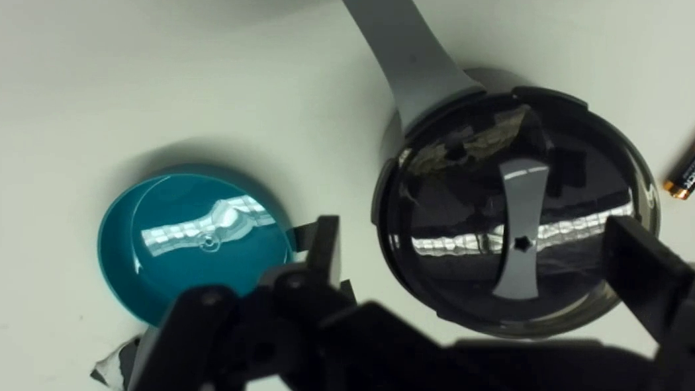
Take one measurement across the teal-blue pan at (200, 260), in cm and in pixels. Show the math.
Actual span ≈ 11.3 cm
Edges: (102, 272), (275, 205)
Apparent span = √((275 - 102)² + (272 - 205)²) = 186 px
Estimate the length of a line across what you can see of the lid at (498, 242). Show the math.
Actual span ≈ 10.3 cm
Edges: (454, 321), (579, 102)
Apparent span = √((579 - 454)² + (321 - 102)²) = 252 px
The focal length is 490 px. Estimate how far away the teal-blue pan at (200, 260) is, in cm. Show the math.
Depth = focal length × actual span / apparent span = 490 × 11.3 / 186 = 29.8 cm
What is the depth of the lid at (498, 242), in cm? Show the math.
Depth = focal length × actual span / apparent span = 490 × 10.3 / 252 = 20.0 cm
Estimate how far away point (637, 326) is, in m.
0.336
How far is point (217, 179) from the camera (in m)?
0.277
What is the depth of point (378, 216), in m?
0.199
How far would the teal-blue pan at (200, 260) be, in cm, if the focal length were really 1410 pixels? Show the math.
Depth = focal length × actual span / apparent span = 1410 × 11.3 / 186 = 85.7 cm
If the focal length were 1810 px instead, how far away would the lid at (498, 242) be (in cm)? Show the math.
Depth = focal length × actual span / apparent span = 1810 × 10.3 / 252 = 74.0 cm
